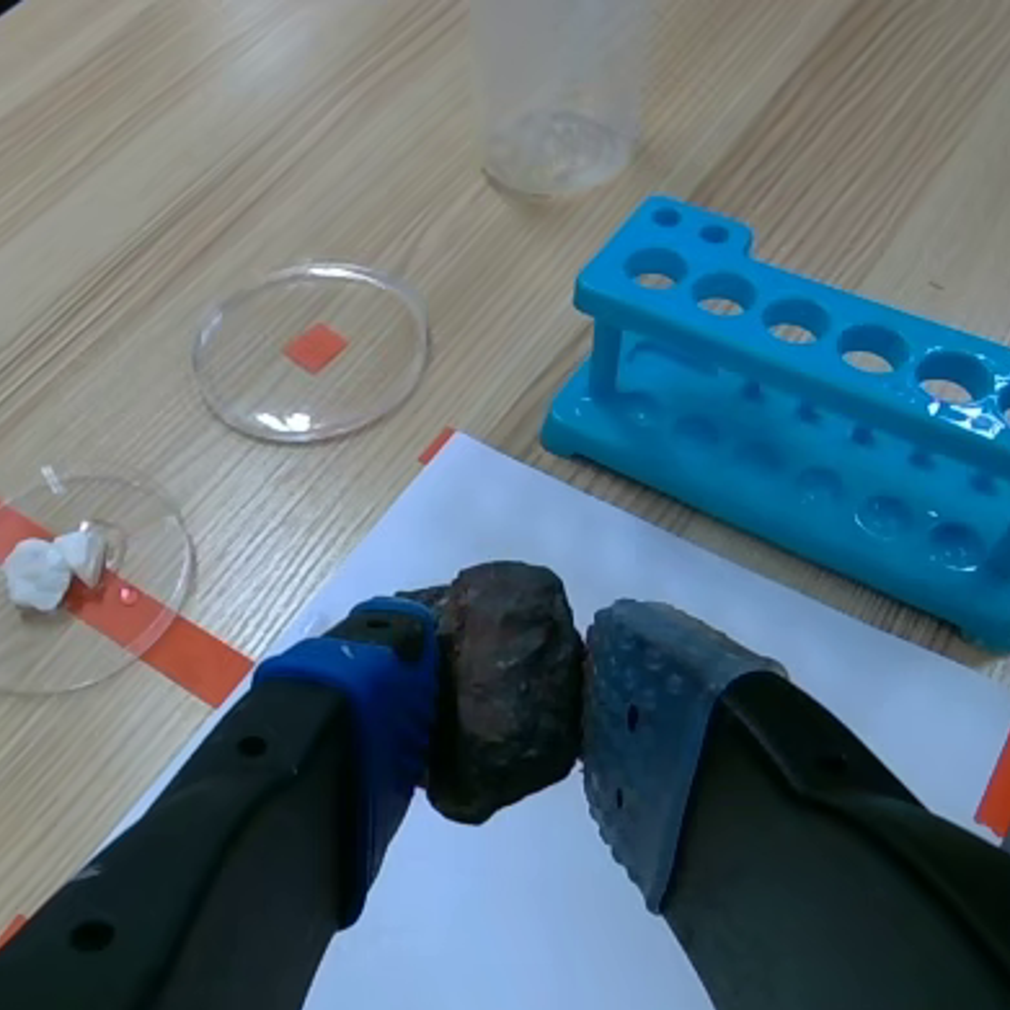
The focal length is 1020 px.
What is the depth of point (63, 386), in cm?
40.4
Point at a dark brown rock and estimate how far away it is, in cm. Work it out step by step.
Location: (510, 644)
Edge pixels: (486, 563), (515, 799)
Apparent size = √((515 - 486)² + (799 - 563)²) = 238 px
Real size ≈ 3.1 cm
Distance from the camera = focal length · real size / apparent size = 1020 · 3.1 / 238 = 13.3 cm
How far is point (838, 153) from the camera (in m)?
0.43
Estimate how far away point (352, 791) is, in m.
0.12
